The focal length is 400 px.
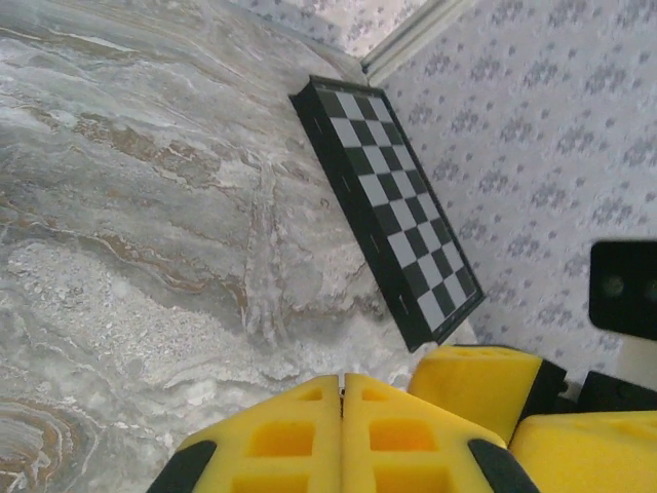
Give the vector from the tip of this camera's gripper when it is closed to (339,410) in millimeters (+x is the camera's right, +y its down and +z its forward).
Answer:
(0, -5, -20)

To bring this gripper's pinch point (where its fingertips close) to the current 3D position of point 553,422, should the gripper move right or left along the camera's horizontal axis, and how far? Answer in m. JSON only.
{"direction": "right", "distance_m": 0.055}

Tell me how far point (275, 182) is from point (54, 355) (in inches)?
10.17

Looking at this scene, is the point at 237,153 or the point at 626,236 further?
the point at 626,236

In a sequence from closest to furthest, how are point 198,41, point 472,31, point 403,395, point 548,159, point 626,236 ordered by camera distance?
point 403,395 < point 198,41 < point 626,236 < point 548,159 < point 472,31

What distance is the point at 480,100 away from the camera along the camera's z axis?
26.18 inches

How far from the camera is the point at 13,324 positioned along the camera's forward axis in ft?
0.749

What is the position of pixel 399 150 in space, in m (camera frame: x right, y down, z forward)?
(0.097, -0.141, 0.587)

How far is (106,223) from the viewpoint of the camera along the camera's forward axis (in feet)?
0.943

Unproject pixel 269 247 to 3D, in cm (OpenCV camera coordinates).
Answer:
(-6.2, 0.0, 39.0)

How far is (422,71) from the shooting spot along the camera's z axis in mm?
724

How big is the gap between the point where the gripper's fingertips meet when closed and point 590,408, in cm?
12.9

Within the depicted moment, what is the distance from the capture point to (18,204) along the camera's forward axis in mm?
253

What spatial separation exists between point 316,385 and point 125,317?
0.235 meters

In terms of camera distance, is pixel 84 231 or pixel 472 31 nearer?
pixel 84 231

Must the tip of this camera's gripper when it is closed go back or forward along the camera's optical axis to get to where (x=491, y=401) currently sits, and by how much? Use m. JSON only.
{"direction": "forward", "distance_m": 0.069}

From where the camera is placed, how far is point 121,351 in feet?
0.861

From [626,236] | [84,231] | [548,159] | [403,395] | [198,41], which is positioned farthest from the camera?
[548,159]

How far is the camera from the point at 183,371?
0.286m

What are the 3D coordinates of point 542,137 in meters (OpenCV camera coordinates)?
(0.321, -0.169, 0.613)

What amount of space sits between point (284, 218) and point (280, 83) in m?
0.201

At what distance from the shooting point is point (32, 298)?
0.784 ft

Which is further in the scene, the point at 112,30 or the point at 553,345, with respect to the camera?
the point at 553,345

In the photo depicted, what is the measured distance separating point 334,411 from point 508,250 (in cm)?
65.6

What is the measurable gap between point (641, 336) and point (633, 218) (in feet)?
1.607

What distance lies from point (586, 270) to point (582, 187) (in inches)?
4.83

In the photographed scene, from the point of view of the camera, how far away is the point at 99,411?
0.241 m
